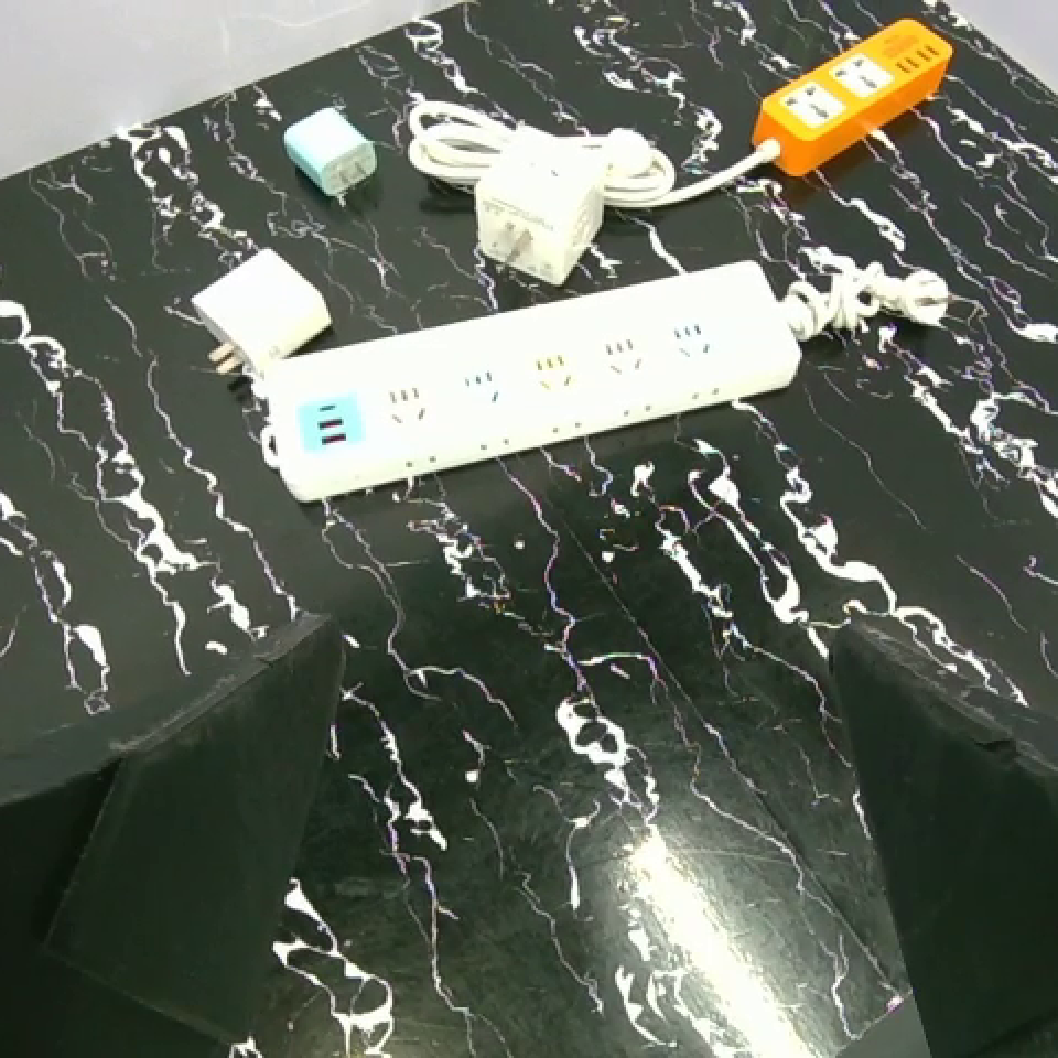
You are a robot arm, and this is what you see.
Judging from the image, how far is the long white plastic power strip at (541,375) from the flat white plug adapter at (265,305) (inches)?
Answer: 6.5in
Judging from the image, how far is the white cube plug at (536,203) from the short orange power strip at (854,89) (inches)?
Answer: 10.2in
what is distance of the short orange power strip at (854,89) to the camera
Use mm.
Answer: 592mm
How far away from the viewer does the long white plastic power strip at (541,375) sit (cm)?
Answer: 48.5cm
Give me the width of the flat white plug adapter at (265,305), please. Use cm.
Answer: 6.1cm
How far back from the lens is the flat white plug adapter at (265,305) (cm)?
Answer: 49.4cm
